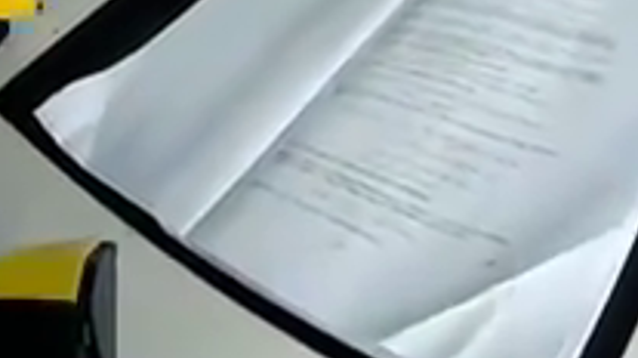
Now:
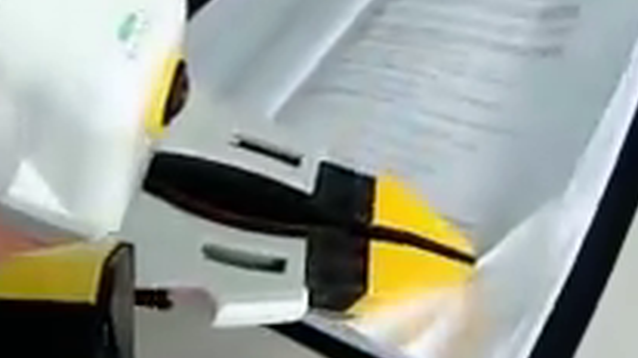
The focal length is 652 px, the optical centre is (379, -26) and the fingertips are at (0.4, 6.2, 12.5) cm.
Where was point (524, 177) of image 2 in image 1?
[565, 201]
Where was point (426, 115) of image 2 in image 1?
[462, 128]
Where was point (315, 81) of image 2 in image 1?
[342, 81]
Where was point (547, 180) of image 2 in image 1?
[587, 207]
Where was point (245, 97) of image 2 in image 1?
[264, 89]
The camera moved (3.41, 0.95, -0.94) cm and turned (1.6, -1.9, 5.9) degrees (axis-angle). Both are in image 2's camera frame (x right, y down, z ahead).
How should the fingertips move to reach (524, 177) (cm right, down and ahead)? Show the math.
Same point in image 1: (565, 201)
Lens distortion: too large to triangulate
Depth by eye ≈ 25.1 cm
Right of the camera ≈ 5.9 cm
Down from the camera ≈ 8.2 cm
Offset = (right, down, depth) - fingertips = (5.9, 8.2, 25.1) - (0.4, 6.2, 12.5) = (5.5, 2.0, 12.6) cm
If I closed now, would that point be between the fingertips? no
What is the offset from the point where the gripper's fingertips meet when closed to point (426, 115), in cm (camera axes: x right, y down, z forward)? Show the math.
Same point in image 1: (462, 128)
Lens distortion: small
With the camera's turn undone = (462, 128) rotated by (-1.6, 1.9, -5.9) degrees = (501, 138)
Parallax in x = 501 - 426 = 75 px
Pixels from centre = 501 - 379 = 122 px
Depth = (focal length × move right - pixels from centre × move ahead) / parallax = (652 × 3.41 - 122 × (-0.94)) / 75 = (2223.32 - (-114.68)) / 75 = 2338 / 75 = 31.2 cm
Right of the camera ≈ 2.3 cm
Down from the camera ≈ 6.9 cm
Offset = (right, down, depth) - fingertips = (2.3, 6.9, 31.2) - (0.4, 6.2, 12.5) = (1.9, 0.7, 18.7) cm
If I closed now, would that point be between the fingertips? no
